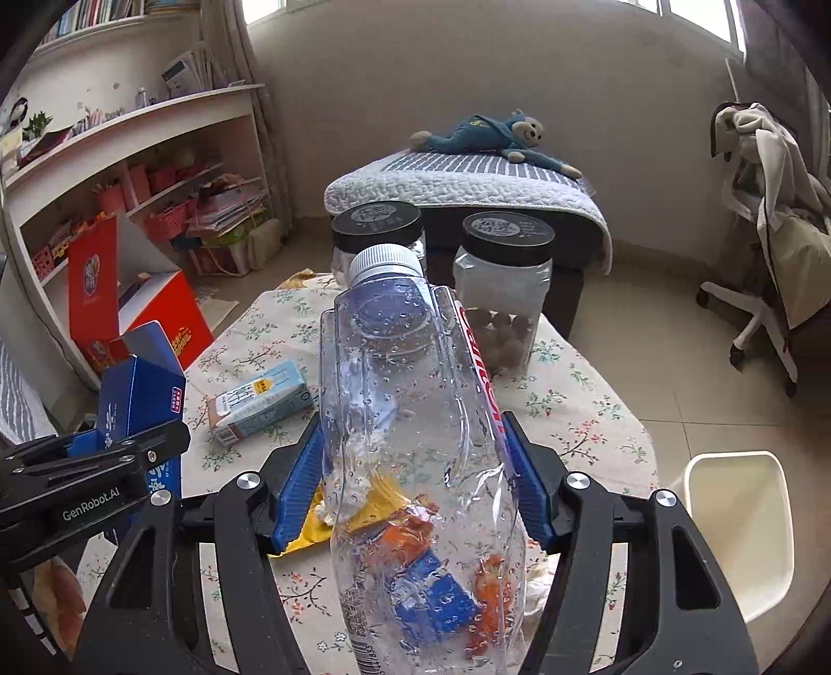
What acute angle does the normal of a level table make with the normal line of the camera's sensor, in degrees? 48 degrees
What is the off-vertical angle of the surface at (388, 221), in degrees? 88 degrees
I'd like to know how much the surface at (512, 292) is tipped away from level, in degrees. 87 degrees
